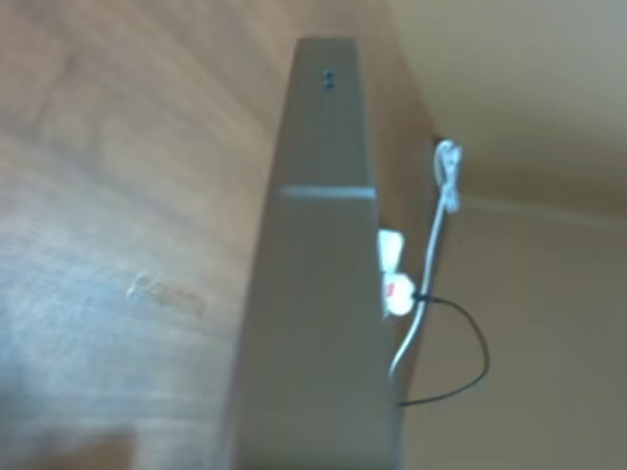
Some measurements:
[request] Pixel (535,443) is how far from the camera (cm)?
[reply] ~101.7 cm
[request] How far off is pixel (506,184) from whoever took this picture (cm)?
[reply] ~109.7 cm
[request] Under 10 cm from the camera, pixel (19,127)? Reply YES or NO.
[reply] NO
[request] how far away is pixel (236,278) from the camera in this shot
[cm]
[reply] ~47.2 cm
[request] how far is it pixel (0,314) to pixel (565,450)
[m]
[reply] ~0.980 m
